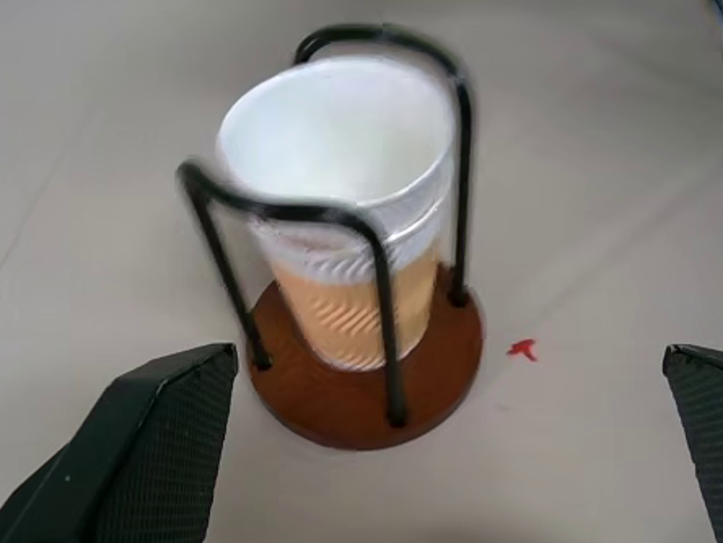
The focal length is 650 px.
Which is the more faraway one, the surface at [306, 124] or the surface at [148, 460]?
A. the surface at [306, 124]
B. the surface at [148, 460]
A.
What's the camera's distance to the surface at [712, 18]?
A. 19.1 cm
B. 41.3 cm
B.
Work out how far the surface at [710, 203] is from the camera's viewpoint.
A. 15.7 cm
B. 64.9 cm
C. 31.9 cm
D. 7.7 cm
C.
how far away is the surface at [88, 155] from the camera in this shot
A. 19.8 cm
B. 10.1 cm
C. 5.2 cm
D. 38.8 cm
D.
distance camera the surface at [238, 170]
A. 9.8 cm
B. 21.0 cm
B.
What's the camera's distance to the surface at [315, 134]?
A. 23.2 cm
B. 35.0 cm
A.
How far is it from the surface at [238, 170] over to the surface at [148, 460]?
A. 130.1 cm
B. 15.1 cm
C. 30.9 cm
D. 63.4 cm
B.
